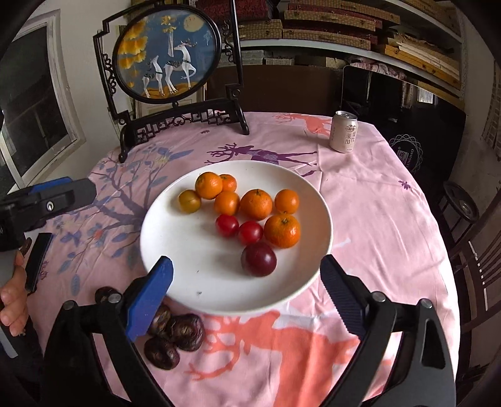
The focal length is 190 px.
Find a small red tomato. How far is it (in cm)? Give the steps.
Location: (227, 225)
Opposite edges: (215, 223), (238, 228)
Apparent span = √((238 - 215)² + (228 - 223)²) = 24 px
Physical span ≈ 3.1 cm
Distance from the camera = focal length · physical span / apparent span = 190 · 3.1 / 24 = 24.5 cm
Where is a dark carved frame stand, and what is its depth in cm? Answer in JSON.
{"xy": [223, 110], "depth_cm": 53.3}
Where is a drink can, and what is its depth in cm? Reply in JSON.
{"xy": [343, 129], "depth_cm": 37.0}
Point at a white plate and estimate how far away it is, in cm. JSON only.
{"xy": [211, 283], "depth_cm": 20.9}
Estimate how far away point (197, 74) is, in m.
0.428
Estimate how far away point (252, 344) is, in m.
0.162
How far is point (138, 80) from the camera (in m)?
0.386
